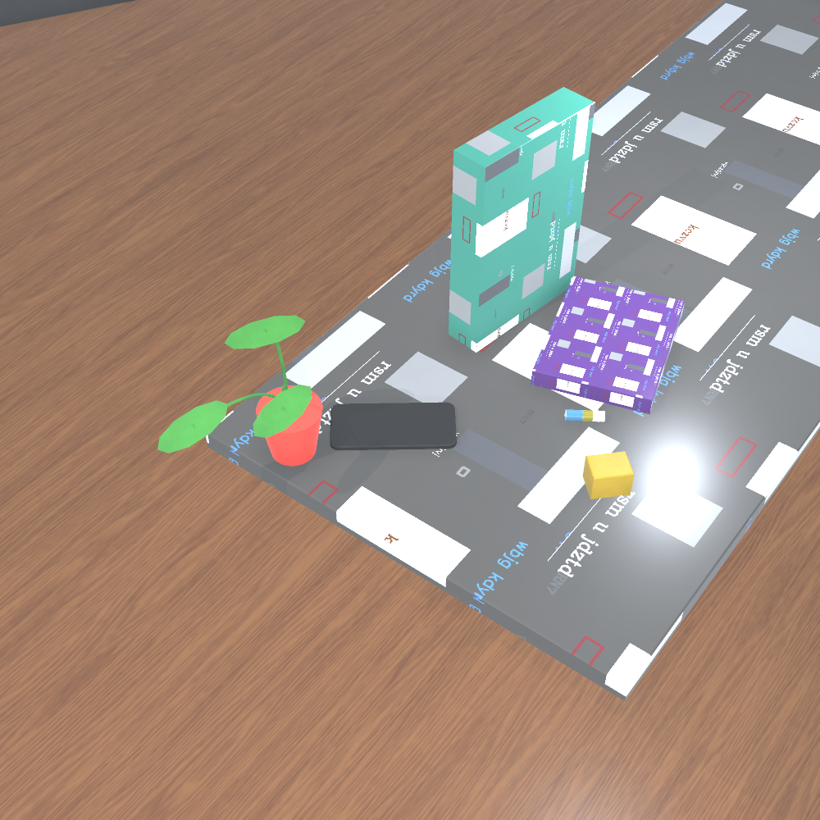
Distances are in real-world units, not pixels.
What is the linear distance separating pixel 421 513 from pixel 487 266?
0.333 m

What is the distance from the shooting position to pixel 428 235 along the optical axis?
3.044 metres

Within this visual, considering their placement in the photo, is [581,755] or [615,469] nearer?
[615,469]

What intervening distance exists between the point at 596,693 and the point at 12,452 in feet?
4.232

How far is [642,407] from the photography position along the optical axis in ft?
5.119

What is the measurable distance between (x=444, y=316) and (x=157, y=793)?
0.943 meters

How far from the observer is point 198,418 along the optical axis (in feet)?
4.406

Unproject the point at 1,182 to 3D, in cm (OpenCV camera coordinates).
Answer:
(-107.8, -60.0, 320.6)

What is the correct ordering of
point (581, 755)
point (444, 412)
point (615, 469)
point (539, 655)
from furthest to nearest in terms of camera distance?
point (539, 655), point (581, 755), point (444, 412), point (615, 469)

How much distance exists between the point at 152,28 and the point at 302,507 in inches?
79.41

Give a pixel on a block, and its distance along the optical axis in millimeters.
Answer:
(608, 475), 1440 millimeters

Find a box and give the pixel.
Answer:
(517, 216)

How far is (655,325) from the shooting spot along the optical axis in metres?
1.644

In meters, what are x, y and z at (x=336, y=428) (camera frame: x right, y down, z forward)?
(-0.093, 0.023, 1.537)

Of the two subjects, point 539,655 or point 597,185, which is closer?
point 597,185

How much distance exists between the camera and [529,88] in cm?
352.5

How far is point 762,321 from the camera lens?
5.542 ft

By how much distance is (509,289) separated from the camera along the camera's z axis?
5.320ft

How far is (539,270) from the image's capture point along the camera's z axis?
165.3 centimetres
